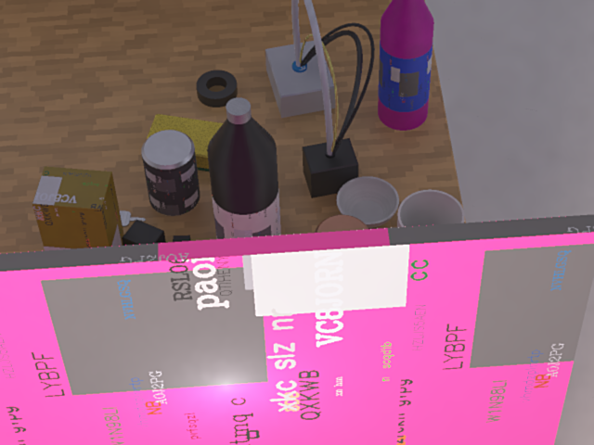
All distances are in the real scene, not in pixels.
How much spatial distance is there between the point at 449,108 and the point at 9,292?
215.6 cm

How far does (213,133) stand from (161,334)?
79.2 cm

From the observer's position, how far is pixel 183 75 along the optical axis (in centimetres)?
217.8

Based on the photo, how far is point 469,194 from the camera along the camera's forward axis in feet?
10.175

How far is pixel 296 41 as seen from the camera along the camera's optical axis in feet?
6.822

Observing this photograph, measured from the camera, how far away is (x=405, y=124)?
208.3 cm

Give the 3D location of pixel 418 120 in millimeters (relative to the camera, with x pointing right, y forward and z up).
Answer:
(181, 2084, 154)

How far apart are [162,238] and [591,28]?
1828 mm

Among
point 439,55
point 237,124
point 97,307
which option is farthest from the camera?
point 439,55

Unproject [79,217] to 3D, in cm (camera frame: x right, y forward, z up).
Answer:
(-28.5, 182.0, 0.7)

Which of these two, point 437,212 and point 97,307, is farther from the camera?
point 437,212

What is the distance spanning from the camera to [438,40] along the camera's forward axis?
11.201 feet

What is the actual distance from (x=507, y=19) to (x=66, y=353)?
2357 mm

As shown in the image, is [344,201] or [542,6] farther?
[542,6]

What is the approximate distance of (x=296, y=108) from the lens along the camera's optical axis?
2.104 metres

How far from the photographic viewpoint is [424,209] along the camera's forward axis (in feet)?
6.284

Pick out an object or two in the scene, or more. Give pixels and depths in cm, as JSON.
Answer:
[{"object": "can", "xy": [171, 172], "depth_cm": 192.1}]

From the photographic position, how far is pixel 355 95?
6.438ft
